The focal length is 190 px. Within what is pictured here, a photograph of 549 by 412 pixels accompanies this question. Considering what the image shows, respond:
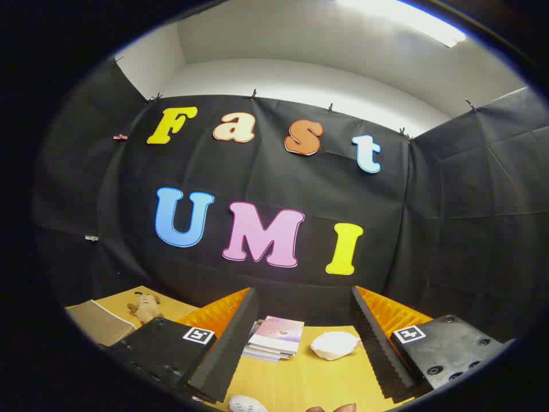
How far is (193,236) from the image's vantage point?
0.852m

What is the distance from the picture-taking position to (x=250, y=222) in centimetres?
87.4

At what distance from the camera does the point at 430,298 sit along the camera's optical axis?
539 millimetres

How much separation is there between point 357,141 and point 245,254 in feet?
3.121

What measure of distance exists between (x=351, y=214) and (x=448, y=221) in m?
0.510

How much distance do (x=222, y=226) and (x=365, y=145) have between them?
0.956 m

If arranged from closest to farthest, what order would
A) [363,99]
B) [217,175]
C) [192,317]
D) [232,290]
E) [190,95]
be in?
[192,317] < [232,290] < [217,175] < [190,95] < [363,99]

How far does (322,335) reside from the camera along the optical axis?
471mm

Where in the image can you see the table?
[302, 384]

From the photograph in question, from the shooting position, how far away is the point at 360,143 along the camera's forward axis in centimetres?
98.1

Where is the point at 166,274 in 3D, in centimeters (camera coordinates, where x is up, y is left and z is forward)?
(-39.5, 59.1, 80.7)

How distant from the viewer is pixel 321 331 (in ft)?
1.982

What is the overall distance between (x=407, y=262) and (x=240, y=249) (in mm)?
882

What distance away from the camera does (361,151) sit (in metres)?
0.968

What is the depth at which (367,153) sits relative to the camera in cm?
96.8

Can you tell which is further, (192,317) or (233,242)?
(233,242)

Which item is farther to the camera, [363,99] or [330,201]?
[363,99]

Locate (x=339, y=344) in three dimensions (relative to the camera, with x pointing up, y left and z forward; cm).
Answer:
(-49.7, -17.5, 40.1)
